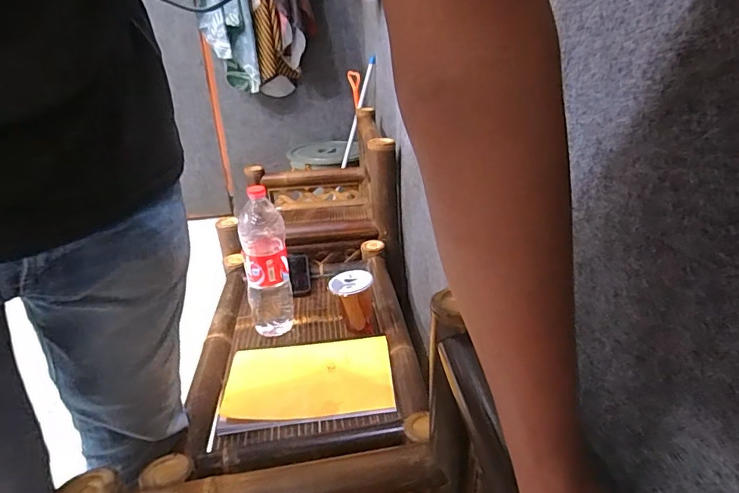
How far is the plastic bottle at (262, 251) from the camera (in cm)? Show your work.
Edges: (256, 184), (274, 337)
Real span ≈ 31.7 cm
Span in the image = sqrt((274 - 256)^2 + (337 - 184)^2) = 154 px
Focal length ≈ 470 px
Distance = focal length * real span / span in the image = 470 * 31.7 / 154 = 96.7 cm
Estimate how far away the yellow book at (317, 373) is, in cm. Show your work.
Edges: (224, 391), (392, 373)
Real span ≈ 31.4 cm
Span in the image = sqrt((392 - 224)^2 + (391 - 373)^2) = 169 px
Distance = focal length * real span / span in the image = 470 * 31.4 / 169 = 87.3 cm
